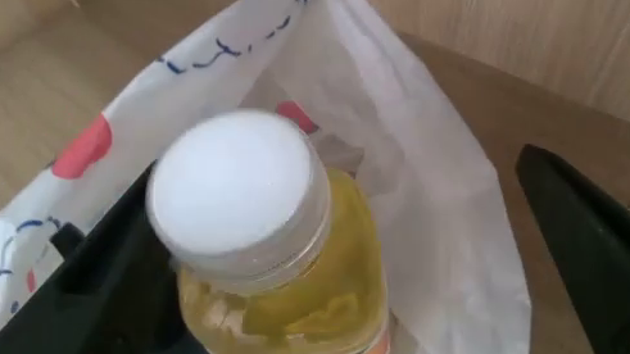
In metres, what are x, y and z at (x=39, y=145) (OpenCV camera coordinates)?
(-0.219, -0.025, 0.333)

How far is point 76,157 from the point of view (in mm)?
160

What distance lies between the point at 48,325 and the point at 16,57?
450mm

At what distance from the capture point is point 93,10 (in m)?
0.45

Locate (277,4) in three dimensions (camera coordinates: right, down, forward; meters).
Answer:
(-0.017, -0.078, 0.191)

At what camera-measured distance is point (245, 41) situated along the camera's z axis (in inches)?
7.62

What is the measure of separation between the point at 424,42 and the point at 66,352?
0.30m

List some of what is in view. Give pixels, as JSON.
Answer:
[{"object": "white cap", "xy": [275, 273]}]

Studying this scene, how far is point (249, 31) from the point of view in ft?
0.63

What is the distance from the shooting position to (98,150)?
0.17 metres

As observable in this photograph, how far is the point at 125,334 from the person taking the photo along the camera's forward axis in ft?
0.26

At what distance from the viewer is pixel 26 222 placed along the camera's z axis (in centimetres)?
15.5

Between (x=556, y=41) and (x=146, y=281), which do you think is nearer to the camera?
(x=146, y=281)

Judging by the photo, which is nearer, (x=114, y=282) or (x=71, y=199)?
(x=114, y=282)

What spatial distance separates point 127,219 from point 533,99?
284mm

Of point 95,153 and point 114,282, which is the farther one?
point 95,153

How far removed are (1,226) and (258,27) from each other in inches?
5.13

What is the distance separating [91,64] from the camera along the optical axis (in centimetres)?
38.9
